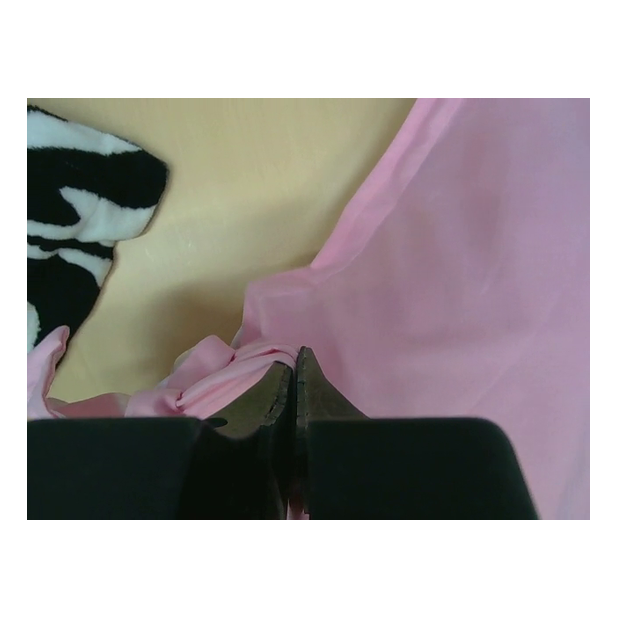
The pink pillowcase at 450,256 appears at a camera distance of 12 inches.
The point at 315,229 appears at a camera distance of 12 inches.
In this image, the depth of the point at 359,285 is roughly 12 inches.
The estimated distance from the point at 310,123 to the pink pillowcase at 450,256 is 7 inches.
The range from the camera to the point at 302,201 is 12 inches.
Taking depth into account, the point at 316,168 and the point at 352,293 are 4 inches apart.
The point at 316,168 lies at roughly 11 inches from the camera.
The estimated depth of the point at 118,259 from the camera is 12 inches.
